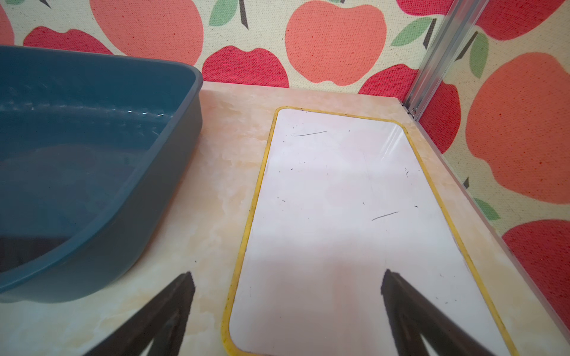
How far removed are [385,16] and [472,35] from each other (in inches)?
5.64

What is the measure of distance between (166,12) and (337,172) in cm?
39.2

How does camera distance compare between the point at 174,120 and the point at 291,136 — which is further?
the point at 291,136

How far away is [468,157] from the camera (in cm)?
33.0

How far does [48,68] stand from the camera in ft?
0.84

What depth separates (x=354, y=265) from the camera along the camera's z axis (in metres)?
0.18

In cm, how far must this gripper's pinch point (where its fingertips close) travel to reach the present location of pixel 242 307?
7.8

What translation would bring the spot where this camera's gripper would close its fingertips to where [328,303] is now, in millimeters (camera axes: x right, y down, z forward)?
(34, 46, 65)

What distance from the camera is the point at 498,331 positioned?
0.16 meters

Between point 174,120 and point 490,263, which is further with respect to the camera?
point 490,263

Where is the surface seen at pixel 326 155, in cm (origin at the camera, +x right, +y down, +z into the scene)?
(5.8, -2.5, 27.6)

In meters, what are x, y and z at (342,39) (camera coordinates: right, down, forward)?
(0.106, -0.232, 0.367)

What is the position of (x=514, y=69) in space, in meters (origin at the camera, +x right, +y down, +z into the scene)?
(0.320, -0.135, 0.276)

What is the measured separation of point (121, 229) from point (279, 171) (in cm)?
15.7

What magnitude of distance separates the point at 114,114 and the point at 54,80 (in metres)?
0.08

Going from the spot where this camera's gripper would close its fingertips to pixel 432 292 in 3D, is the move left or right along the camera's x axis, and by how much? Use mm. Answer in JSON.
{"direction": "right", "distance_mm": 130}

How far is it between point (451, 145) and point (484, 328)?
0.30 metres

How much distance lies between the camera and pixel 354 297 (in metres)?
0.17

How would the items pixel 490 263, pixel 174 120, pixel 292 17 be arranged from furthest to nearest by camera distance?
1. pixel 292 17
2. pixel 490 263
3. pixel 174 120

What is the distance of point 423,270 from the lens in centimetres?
18.7

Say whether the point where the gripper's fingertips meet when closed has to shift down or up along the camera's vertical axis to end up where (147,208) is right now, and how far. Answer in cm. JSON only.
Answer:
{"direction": "up", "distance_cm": 2.6}

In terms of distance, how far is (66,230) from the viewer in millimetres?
174

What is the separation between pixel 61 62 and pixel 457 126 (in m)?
0.60

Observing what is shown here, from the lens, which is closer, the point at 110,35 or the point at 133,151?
the point at 133,151

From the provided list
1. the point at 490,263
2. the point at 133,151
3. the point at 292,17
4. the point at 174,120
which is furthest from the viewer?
the point at 292,17

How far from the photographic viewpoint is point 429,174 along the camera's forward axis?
0.904ft

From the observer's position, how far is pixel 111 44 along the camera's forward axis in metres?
0.38
